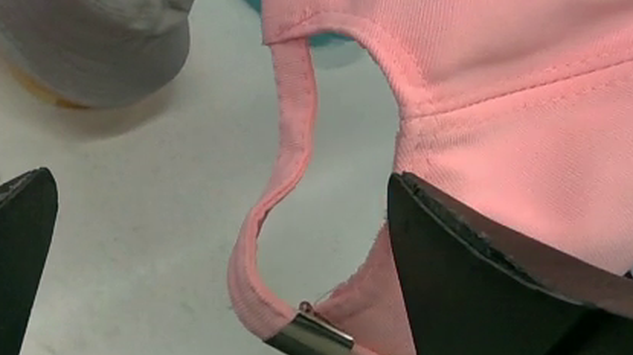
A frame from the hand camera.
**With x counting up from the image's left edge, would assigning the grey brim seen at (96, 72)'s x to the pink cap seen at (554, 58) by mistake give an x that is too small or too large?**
too small

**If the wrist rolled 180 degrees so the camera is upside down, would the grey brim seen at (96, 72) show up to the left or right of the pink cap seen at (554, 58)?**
right

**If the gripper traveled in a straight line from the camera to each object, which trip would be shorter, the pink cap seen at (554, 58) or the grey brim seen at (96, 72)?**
the pink cap

